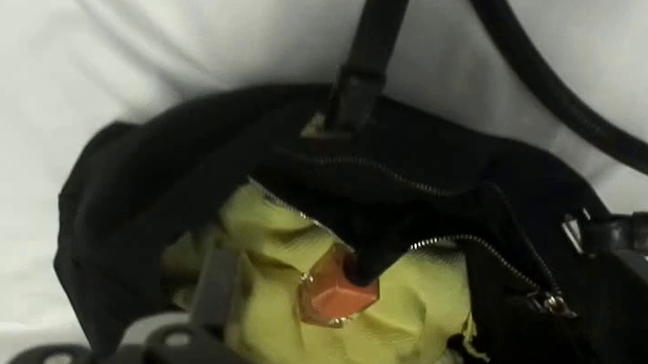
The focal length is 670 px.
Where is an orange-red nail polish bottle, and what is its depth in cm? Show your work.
Pixel: (338, 289)
Endpoints: (310, 270), (352, 315)
Span in the image = sqrt((352 - 310)^2 + (315 - 270)^2) = 62 px
Physical span ≈ 3.3 cm
Distance = focal length * physical span / span in the image = 670 * 3.3 / 62 = 35.7 cm
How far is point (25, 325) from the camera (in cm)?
46.1
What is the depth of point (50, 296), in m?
0.449
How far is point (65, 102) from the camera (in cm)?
38.0
